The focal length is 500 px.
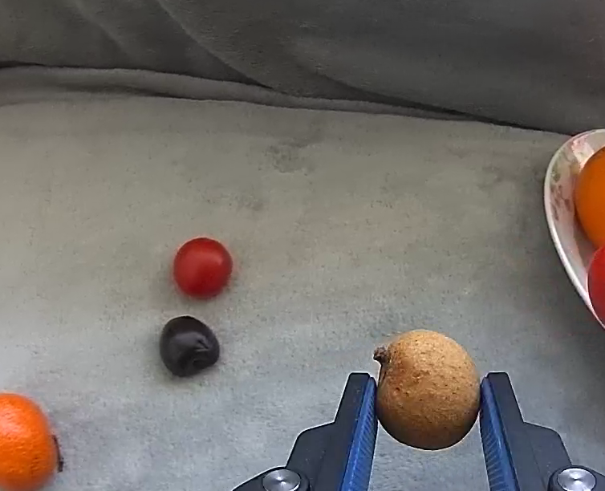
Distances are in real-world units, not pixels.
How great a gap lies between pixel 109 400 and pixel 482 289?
0.17 meters

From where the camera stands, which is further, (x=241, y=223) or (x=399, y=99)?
(x=399, y=99)

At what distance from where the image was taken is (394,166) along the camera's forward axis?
0.26 meters

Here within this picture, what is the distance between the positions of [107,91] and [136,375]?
0.17m

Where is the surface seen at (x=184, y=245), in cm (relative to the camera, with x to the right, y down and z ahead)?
(-5.0, 0.0, 20.4)

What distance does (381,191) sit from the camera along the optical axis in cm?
24.9

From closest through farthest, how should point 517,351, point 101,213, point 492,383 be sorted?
point 492,383 → point 517,351 → point 101,213

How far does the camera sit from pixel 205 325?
191 mm

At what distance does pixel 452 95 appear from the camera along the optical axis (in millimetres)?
275

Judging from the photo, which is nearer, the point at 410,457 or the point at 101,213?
the point at 410,457

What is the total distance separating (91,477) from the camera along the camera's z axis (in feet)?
0.53

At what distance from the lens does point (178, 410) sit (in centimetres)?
18.1

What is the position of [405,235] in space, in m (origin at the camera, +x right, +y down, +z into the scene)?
(0.050, -0.005, 0.235)

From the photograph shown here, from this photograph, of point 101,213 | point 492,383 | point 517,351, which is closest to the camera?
point 492,383

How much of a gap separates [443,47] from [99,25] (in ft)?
0.64

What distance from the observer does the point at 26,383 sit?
18.0 cm

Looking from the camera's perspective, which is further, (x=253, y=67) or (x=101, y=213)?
(x=253, y=67)

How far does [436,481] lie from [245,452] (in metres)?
0.07

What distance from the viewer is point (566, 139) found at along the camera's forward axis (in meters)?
0.29

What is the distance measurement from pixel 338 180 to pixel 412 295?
72mm

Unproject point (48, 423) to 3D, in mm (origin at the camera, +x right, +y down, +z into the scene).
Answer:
(-107, 68, 172)

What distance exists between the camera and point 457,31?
234 mm

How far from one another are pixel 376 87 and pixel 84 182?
0.17 m
